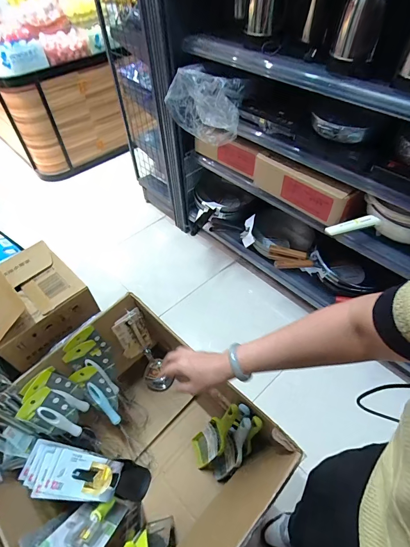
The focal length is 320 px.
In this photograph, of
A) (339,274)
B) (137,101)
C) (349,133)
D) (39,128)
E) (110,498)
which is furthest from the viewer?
(39,128)

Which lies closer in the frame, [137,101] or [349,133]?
[349,133]

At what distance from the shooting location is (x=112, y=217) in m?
2.113

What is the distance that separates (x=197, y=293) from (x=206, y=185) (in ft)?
1.929

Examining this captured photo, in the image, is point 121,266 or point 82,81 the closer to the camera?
point 121,266

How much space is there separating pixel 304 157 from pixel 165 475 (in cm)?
105.9

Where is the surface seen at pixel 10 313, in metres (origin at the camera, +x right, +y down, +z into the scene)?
(-0.393, 0.082, 0.645)

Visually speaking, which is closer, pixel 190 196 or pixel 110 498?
pixel 110 498

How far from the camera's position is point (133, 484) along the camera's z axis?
718 mm

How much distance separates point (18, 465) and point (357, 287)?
3.990 feet

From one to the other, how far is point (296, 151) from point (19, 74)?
1701mm

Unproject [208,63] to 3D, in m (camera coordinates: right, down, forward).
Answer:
(0.012, -0.803, 1.219)

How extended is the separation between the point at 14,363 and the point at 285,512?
0.942 meters

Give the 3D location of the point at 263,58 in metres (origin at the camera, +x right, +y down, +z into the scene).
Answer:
(0.194, -0.722, 1.068)

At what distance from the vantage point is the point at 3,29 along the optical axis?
1.815 m

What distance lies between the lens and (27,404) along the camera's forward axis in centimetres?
63.3

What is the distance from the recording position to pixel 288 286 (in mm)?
1511

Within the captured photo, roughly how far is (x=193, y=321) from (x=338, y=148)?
1.021m

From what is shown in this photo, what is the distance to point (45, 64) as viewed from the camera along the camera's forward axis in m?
1.929

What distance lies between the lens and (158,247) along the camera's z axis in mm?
1873

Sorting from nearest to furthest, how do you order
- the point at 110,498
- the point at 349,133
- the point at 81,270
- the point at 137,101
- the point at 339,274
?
the point at 110,498
the point at 349,133
the point at 339,274
the point at 137,101
the point at 81,270

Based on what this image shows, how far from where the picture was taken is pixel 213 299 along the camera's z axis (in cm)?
163.5

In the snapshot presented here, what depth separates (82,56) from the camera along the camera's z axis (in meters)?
2.011
